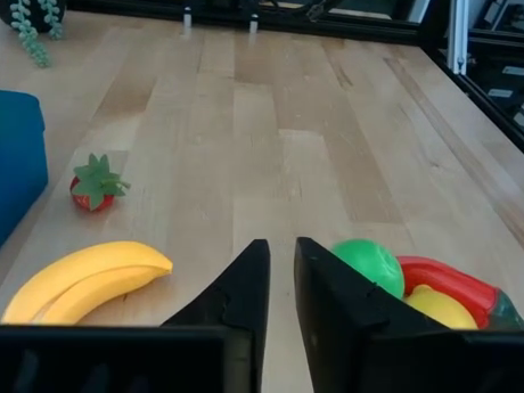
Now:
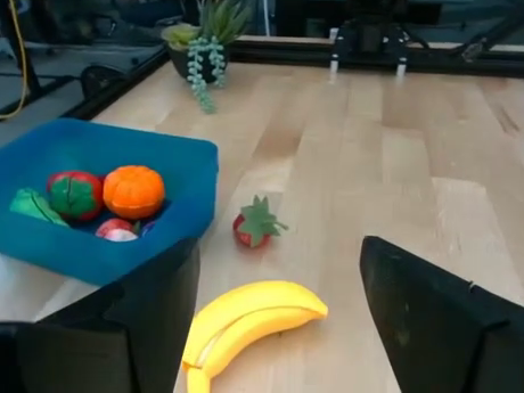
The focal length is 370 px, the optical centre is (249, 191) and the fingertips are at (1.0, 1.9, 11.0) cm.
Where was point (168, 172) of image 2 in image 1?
out of view
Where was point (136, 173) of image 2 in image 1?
out of view
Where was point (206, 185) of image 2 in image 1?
[30, 145]
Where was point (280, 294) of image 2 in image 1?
[123, 255]
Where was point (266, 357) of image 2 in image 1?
[111, 321]
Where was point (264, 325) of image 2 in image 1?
[106, 287]
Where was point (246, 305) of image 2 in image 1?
[84, 270]
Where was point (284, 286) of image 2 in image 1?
[127, 247]
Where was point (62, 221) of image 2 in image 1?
out of view
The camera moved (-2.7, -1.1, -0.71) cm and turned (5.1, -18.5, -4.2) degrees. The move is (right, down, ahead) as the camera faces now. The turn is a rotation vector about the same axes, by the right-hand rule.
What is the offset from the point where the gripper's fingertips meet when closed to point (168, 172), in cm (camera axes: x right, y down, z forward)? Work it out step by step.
Match in image 1: out of view, so can't triangulate
Depth by eye ≈ 33.6 cm
Right of the camera = (x - centre x) × depth / focal length = (168 - 249) × 33.6 / 370 = -7.4 cm
Down from the camera = (y - centre y) × depth / focal length = (172 - 191) × 33.6 / 370 = -1.7 cm
Offset = (right, down, depth) - fingertips = (-7.4, -1.7, 33.6) - (1.0, 1.9, 11.0) = (-8.4, -3.6, 22.6) cm
If I closed now, would that point be between the fingertips? no
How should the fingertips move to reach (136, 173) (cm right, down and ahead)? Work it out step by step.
Match in image 1: out of view, so can't triangulate
Depth by eye ≈ 32.0 cm
Right of the camera = (x - centre x) × depth / focal length = (136 - 249) × 32.0 / 370 = -9.8 cm
Down from the camera = (y - centre y) × depth / focal length = (173 - 191) × 32.0 / 370 = -1.6 cm
Offset = (right, down, depth) - fingertips = (-9.8, -1.6, 32.0) - (1.0, 1.9, 11.0) = (-10.8, -3.5, 21.0) cm
If I closed now, would that point be between the fingertips? no
